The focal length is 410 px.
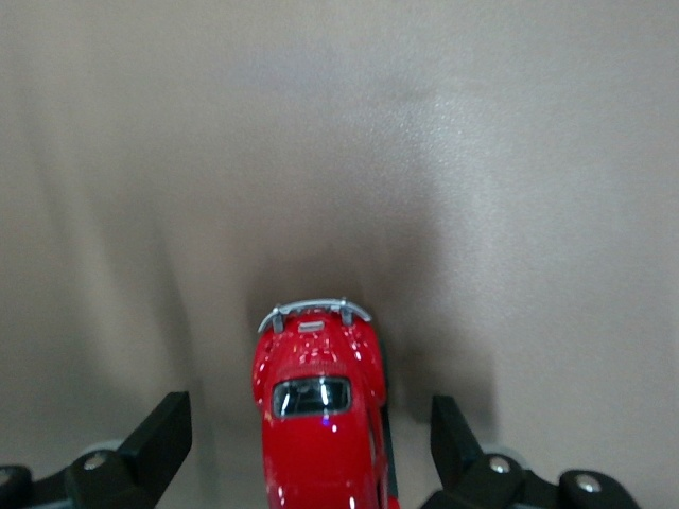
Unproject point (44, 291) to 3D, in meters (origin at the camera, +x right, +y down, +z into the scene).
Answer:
(-0.115, 0.014, 0.157)

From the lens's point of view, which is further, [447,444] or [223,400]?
[223,400]

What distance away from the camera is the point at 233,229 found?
0.149m

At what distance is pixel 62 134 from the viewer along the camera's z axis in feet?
0.486

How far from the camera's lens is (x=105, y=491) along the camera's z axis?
9.5cm

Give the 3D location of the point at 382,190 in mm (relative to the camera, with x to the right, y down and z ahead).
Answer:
(14, -23, 144)

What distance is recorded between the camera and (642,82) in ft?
0.437

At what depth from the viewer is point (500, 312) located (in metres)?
0.147

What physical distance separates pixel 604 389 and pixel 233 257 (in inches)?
5.66

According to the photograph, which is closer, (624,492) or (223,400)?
(624,492)

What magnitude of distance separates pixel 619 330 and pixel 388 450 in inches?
3.73

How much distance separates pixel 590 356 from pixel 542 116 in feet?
0.286

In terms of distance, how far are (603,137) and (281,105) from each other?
10.9 cm

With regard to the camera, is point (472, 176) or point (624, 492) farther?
point (472, 176)

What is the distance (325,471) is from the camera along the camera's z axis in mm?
114

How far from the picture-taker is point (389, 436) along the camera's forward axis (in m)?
0.156

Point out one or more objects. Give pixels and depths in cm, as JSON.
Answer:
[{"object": "toy", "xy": [319, 425], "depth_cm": 11.7}]

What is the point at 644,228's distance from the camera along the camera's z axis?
0.458 ft
